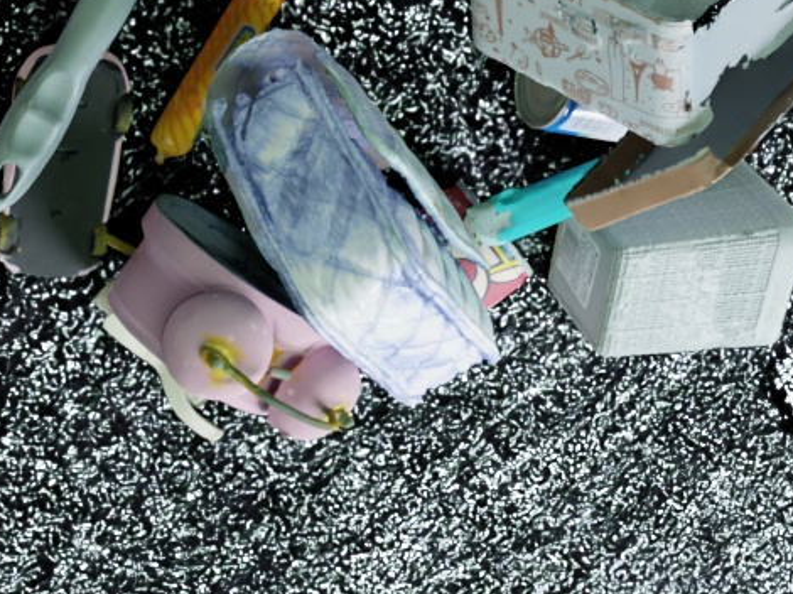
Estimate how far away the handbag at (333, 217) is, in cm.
72.0
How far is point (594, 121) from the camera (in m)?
0.816
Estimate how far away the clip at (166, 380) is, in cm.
81.4
